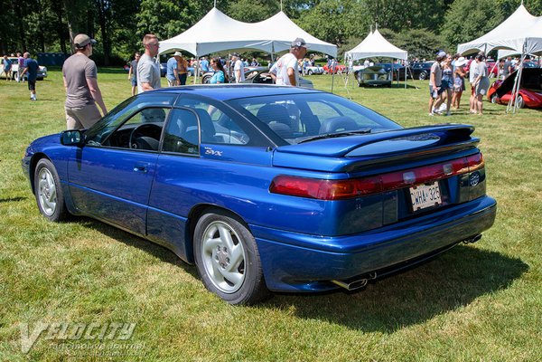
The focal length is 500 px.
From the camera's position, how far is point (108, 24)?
64062 millimetres

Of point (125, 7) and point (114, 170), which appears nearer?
point (114, 170)

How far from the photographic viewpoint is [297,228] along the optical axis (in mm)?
2826

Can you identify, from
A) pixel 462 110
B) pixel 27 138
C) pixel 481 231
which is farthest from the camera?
pixel 462 110

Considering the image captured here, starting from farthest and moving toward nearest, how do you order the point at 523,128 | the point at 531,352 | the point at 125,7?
the point at 125,7 > the point at 523,128 > the point at 531,352

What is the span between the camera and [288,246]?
113 inches

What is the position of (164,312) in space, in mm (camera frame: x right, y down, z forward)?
(-693, 858, 3287)

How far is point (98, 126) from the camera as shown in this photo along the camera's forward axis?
459 cm

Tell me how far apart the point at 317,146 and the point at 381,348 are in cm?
120

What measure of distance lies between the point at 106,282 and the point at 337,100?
2334mm

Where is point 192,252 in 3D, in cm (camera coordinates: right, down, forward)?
(-56, 51, 360)

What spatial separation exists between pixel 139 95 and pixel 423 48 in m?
64.3

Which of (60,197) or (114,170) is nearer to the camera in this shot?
(114,170)

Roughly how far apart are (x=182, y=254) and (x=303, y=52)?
512 cm

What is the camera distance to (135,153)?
398 centimetres

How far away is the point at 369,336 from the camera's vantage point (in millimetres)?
2941

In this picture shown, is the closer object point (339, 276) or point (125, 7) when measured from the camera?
point (339, 276)

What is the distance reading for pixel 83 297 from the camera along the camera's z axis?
11.4ft

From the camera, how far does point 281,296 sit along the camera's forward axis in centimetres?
354

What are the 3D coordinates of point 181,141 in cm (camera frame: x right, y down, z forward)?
(-66, -29, 367)

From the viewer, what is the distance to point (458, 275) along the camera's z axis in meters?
3.80

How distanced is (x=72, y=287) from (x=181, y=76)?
44.6 feet

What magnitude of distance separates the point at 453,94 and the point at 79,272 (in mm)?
14220
